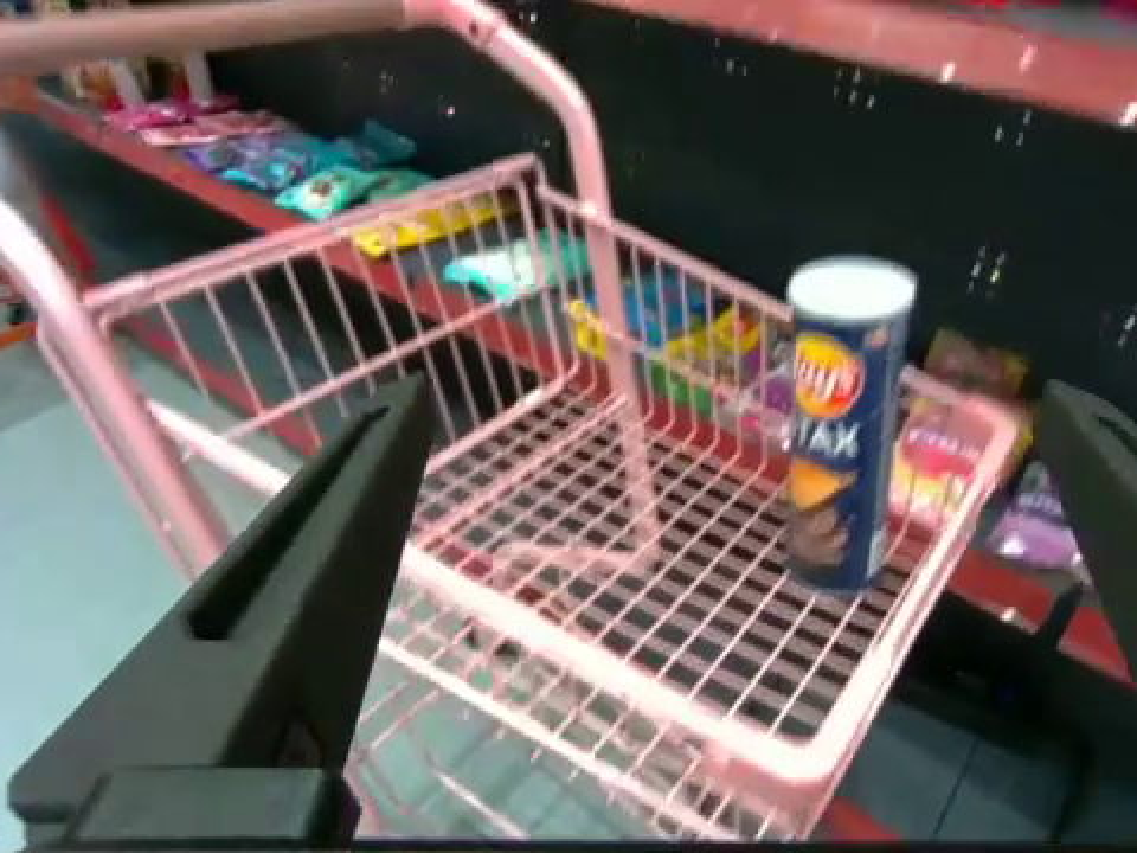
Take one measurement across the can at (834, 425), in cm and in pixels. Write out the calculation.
True size ≈ 5.9 cm
Endpoints: (792, 425), (894, 425)
Size in pixels = 894 - 792 = 102 px
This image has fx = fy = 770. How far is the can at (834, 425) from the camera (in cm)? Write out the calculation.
Distance = focal length · true size / size in pixels = 770 · 5.9 / 102 = 44.5 cm
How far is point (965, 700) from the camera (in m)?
1.003
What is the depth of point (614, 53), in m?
1.003
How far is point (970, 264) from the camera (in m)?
0.883
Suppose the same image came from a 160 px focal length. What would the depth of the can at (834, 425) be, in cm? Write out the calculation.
Distance = focal length · true size / size in pixels = 160 · 5.9 / 102 = 9.3 cm
